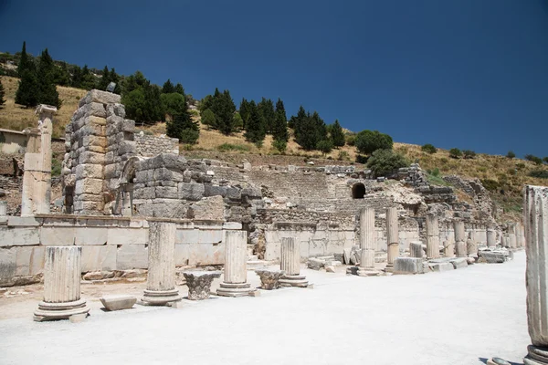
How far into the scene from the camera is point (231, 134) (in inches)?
2345

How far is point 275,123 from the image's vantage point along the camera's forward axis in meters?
63.1

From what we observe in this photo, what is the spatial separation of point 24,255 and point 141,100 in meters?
48.3

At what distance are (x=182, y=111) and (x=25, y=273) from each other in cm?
4944

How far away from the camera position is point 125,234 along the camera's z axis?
31.6 ft

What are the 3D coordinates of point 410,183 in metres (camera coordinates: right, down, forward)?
(11.51, 0.12, 36.09)

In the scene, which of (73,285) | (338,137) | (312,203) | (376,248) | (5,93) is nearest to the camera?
(73,285)

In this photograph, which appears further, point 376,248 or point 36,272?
point 376,248

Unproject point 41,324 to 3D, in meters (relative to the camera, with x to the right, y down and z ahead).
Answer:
(-3.19, 1.95, 5.88)

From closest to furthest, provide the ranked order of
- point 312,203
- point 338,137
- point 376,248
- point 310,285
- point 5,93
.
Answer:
point 310,285 → point 376,248 → point 312,203 → point 5,93 → point 338,137

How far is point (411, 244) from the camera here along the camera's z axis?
16703 mm

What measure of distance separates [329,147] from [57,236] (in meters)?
50.9

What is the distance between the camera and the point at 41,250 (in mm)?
8297

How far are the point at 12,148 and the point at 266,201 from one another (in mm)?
17103

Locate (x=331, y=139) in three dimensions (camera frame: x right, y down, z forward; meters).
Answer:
(8.62, -6.55, 64.69)

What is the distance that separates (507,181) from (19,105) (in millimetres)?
59141

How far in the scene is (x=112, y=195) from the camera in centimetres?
1441

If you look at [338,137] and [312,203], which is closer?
[312,203]

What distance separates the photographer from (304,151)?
58.6 meters

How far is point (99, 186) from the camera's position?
14.7m

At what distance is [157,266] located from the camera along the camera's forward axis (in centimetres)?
788

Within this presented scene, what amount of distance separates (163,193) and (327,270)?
6.33 metres

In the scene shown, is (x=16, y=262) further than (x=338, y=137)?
No
